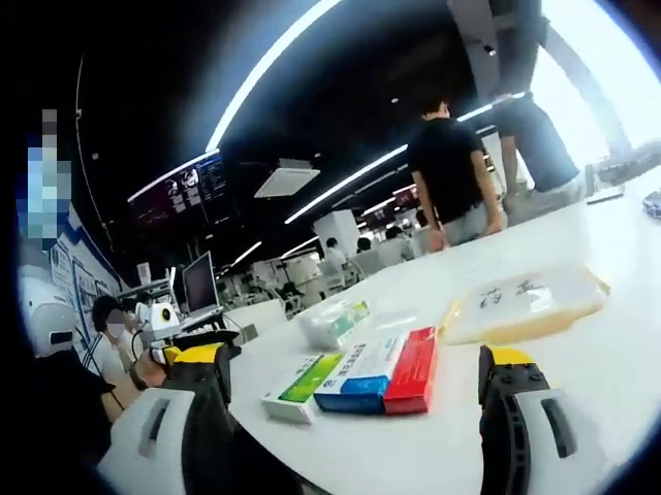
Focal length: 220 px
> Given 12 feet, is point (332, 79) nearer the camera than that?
yes
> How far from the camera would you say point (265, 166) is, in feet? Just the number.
10
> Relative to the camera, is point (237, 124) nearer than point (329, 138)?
yes
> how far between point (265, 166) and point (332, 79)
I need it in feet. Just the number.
6
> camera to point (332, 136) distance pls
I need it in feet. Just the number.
10
